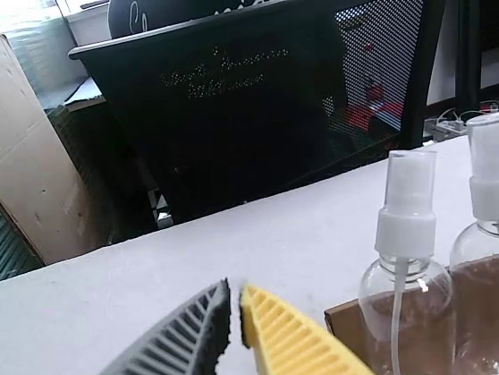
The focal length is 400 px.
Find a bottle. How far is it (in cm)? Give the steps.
Position in the image: (406, 291)
Edges: (359, 294), (451, 287)
Apparent span = √((451 - 359)² + (294 - 287)²) = 92 px
Physical span ≈ 4.0 cm
Distance = focal length · physical span / apparent span = 400 · 4.0 / 92 = 17.4 cm
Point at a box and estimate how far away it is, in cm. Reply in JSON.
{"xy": [21, 161], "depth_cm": 112.1}
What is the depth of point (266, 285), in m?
0.35
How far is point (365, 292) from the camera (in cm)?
18.9
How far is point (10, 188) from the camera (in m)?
1.04
